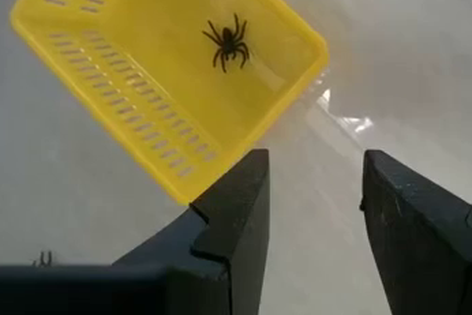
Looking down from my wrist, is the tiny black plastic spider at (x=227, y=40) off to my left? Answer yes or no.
Yes
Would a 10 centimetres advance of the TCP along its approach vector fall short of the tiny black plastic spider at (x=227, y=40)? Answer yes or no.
Yes
